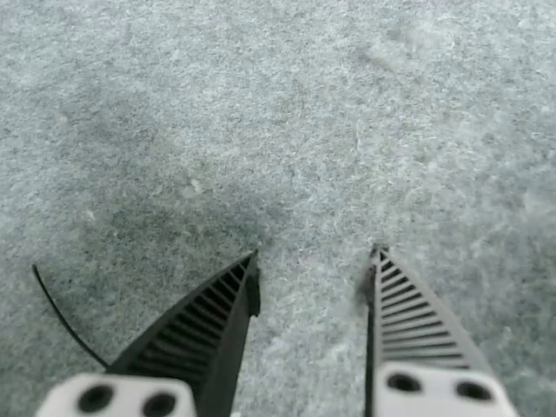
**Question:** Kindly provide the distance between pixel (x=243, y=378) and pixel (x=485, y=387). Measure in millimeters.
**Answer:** 113 millimeters

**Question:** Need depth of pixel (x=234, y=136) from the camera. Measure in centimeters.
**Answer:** 21.4 centimeters

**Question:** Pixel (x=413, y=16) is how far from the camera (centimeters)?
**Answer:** 24.7 centimeters

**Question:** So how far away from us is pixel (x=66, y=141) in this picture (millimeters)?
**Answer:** 216 millimeters

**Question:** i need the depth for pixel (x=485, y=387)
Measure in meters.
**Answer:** 0.073 meters

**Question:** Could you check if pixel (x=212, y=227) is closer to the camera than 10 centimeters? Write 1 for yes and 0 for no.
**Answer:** 0

